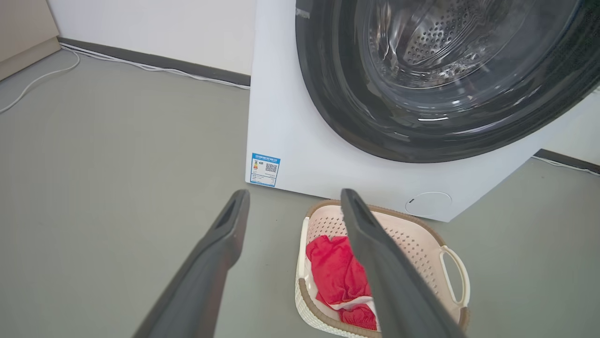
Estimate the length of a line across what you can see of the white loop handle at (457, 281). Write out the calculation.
True span ≈ 10.5 cm
Endpoints: (447, 247), (465, 306)
Span in pixels = sqrt((465 - 447)^2 + (306 - 247)^2) = 62 px
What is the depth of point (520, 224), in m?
0.737
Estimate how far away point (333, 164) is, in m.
0.541
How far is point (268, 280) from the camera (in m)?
0.490
